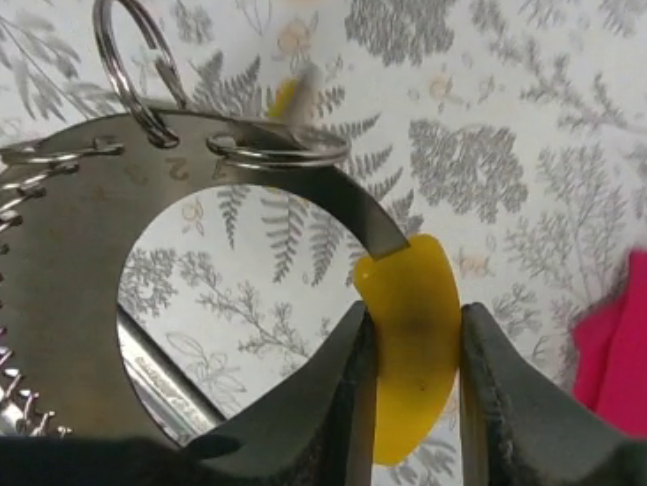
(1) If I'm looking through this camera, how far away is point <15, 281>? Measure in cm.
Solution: 13.3 centimeters
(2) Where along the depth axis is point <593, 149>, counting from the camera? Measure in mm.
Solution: 371 millimeters
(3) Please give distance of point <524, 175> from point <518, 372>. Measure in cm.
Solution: 28.9 centimeters
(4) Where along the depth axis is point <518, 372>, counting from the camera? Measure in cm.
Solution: 9.9 centimeters
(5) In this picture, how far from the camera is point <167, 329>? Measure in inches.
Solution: 14.6 inches
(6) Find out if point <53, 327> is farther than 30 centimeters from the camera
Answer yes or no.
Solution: no
